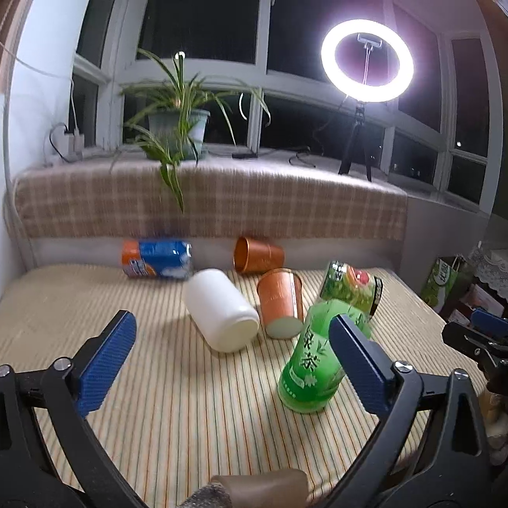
i need the depth for the white jar
=> approx. 26.1 centimeters
i need the depth for the striped cloth located at (x=186, y=413)
=> approx. 20.7 centimeters
i need the depth for the green tea bottle
=> approx. 18.9 centimeters
i need the depth for the copper-orange cup located at (x=278, y=286)
=> approx. 33.0 centimeters
Could you tell me whether the copper-orange cup located at (x=278, y=286) would fit into a gap 10 centimeters wide? Yes or no?
=> yes
How about the white jar, does it exceed 17 centimeters across? Yes or no?
=> no
So how long's the white jar?
=> approx. 11.4 centimeters
